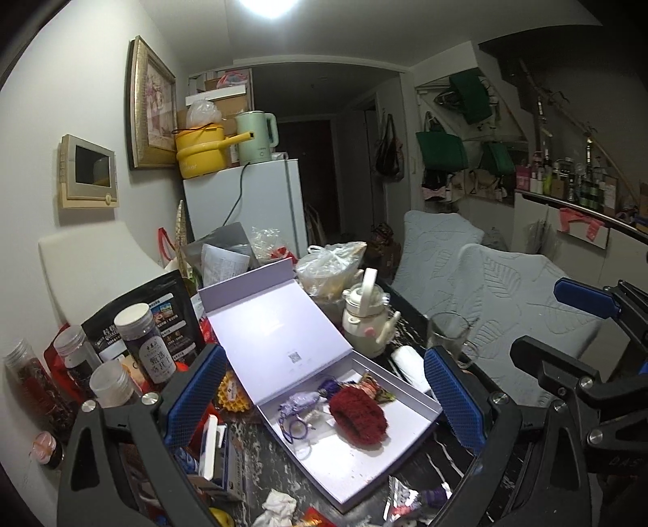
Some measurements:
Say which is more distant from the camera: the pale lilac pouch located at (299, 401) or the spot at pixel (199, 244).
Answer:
The spot at pixel (199, 244).
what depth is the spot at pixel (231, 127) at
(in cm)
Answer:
Roughly 94cm.
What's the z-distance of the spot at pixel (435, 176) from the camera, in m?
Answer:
Roughly 1.80m.
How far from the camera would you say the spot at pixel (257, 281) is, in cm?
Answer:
Roughly 53cm.
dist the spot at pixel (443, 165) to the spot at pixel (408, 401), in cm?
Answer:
Roughly 185cm.
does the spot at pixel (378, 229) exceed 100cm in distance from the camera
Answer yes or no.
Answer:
Yes.
